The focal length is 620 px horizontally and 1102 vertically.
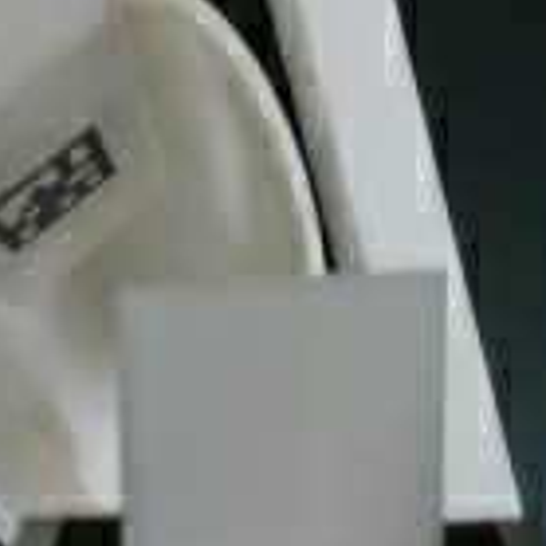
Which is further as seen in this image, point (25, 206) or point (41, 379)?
point (41, 379)

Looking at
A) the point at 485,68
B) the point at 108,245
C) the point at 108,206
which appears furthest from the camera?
the point at 485,68

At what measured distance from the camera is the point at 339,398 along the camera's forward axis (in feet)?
0.236

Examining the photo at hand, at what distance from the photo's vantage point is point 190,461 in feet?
0.231

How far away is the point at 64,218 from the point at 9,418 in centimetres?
4.1

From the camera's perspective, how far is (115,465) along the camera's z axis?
0.518 ft

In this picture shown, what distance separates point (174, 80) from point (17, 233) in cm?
5.6

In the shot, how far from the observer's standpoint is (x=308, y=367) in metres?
0.071

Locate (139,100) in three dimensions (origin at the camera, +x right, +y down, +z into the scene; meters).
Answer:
(-0.021, -0.015, 0.095)

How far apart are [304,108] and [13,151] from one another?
0.085m

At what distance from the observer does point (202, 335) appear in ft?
0.229

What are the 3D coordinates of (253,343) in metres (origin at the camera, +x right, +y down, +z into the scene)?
(-0.002, 0.005, 0.071)

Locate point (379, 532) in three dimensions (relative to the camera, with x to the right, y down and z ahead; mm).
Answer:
(12, 17, 73)

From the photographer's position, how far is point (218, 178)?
0.156 metres

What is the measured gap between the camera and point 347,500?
0.238 ft

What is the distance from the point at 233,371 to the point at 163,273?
0.088 meters

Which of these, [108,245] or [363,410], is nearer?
[363,410]

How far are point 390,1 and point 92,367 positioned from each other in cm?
8.7

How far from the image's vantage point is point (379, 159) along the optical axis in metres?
0.140

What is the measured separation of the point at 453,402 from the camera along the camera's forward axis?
0.480 ft

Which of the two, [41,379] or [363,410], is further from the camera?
[41,379]

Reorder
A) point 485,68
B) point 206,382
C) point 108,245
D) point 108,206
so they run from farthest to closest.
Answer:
point 485,68
point 108,245
point 108,206
point 206,382

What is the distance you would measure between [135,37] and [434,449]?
0.325 ft
